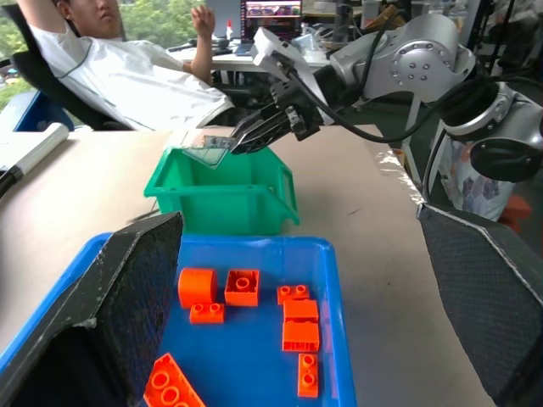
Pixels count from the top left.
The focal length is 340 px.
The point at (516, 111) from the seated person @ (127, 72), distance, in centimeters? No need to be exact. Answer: 93 cm
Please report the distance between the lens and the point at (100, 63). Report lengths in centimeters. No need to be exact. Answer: 92 cm
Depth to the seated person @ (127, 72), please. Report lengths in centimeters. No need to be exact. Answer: 93 cm
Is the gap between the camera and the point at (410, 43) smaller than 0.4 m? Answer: yes
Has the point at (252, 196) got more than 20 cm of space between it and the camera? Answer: yes
